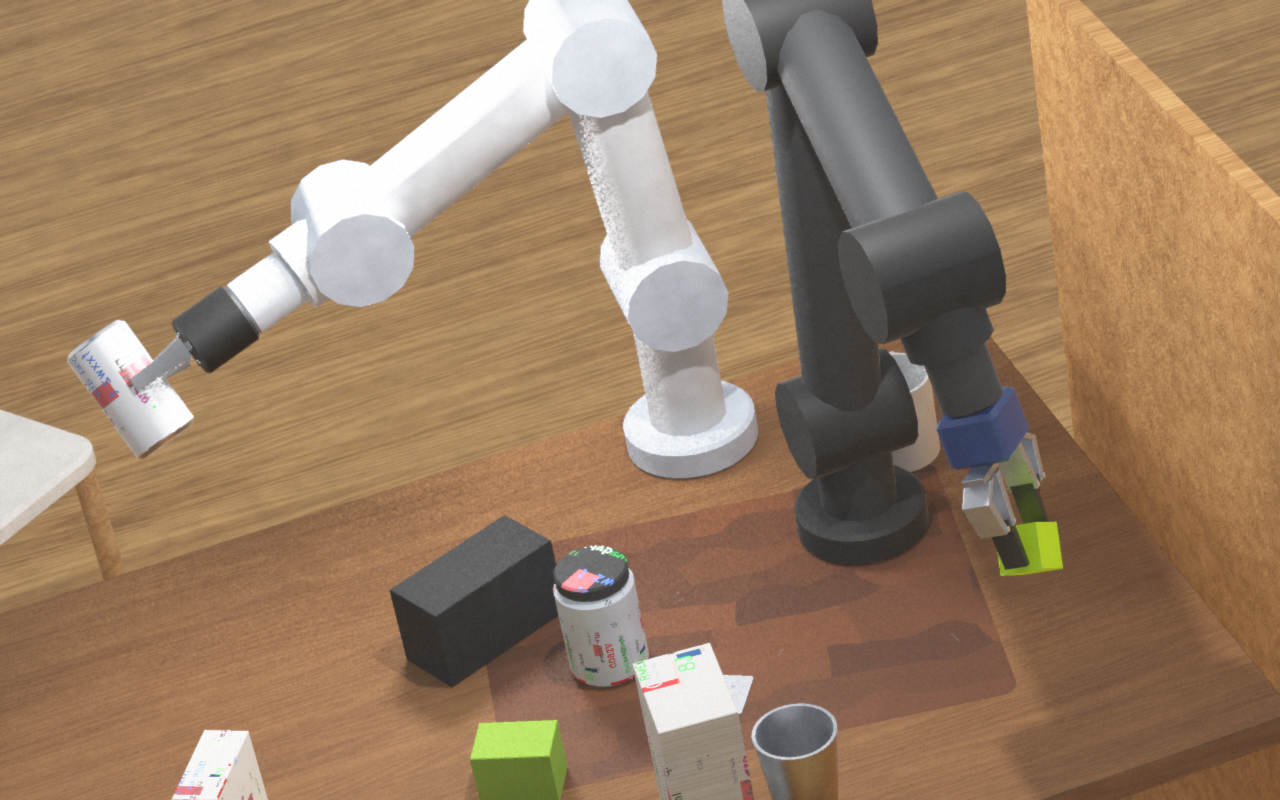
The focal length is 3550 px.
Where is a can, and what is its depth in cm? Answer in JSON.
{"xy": [119, 397], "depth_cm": 335.7}
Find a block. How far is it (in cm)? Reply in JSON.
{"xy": [1038, 548], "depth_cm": 292.9}
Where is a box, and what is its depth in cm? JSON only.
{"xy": [476, 600], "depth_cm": 330.2}
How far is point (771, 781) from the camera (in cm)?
303.8
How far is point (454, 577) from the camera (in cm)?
331.7
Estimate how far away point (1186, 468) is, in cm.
353.0
